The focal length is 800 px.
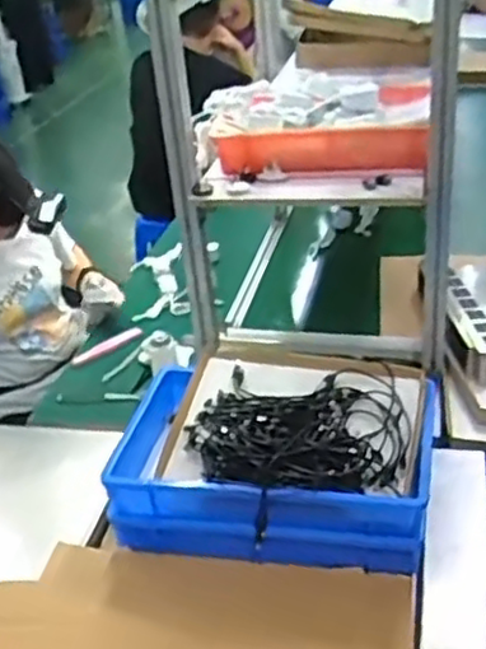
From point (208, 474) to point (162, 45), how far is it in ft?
2.422

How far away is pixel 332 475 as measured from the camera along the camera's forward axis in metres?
1.017

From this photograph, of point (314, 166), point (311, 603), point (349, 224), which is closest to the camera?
point (311, 603)

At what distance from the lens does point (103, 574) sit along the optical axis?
1.049 meters

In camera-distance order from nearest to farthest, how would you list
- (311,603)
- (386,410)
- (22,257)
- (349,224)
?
(311,603) → (386,410) → (22,257) → (349,224)

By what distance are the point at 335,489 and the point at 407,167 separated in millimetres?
649

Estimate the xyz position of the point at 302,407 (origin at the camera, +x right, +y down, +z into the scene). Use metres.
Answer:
(0.085, 0.119, 1.126)

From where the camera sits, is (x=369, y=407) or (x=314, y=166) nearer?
(x=369, y=407)

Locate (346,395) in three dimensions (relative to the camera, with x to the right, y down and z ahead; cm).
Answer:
(15.3, 10.4, 116.3)

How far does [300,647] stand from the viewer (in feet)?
3.011

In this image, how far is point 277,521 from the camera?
1.021 m

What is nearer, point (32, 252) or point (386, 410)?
point (386, 410)

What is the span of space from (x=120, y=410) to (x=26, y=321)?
1.309ft

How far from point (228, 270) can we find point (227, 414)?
1.031 m

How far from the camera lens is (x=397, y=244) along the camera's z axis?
219.7cm

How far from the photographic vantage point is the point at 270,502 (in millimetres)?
1011

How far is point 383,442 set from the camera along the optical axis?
109.1cm

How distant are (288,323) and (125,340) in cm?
58.9

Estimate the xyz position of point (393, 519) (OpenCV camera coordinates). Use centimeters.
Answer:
(19.2, 24.8, 99.0)

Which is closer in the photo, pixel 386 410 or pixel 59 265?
pixel 386 410

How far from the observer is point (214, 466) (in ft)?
3.443

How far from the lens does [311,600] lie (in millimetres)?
982

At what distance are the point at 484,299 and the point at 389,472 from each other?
27.32 inches
